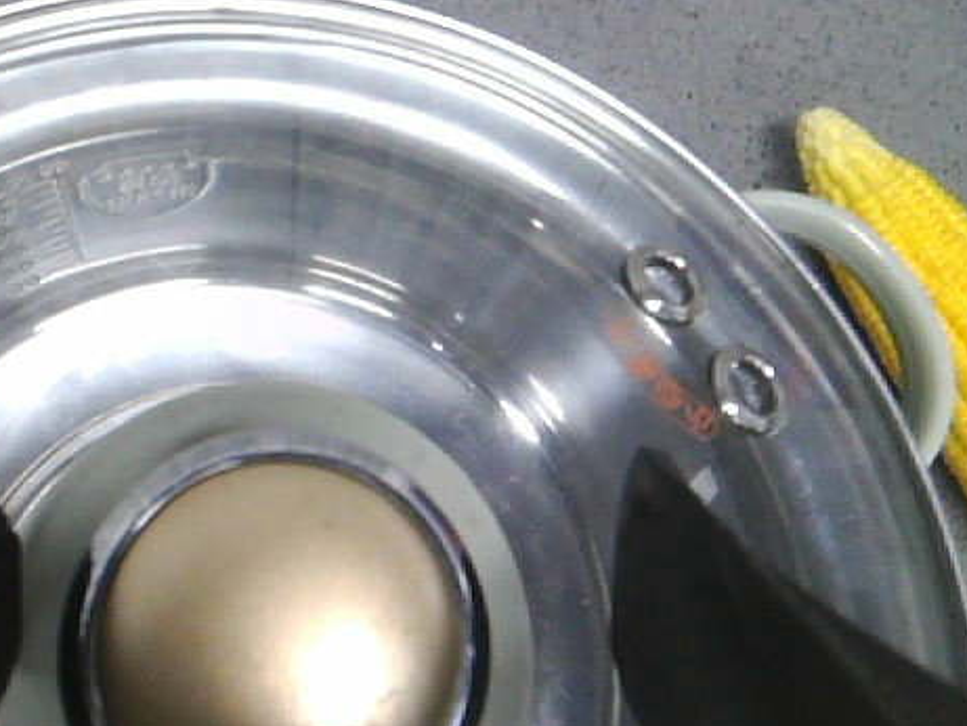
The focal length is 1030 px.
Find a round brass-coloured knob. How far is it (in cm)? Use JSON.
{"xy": [284, 636], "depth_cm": 10.7}
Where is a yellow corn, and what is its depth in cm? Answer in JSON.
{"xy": [955, 257], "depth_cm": 31.7}
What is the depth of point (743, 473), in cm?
19.8
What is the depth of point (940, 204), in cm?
32.4
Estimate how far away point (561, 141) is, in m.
0.201
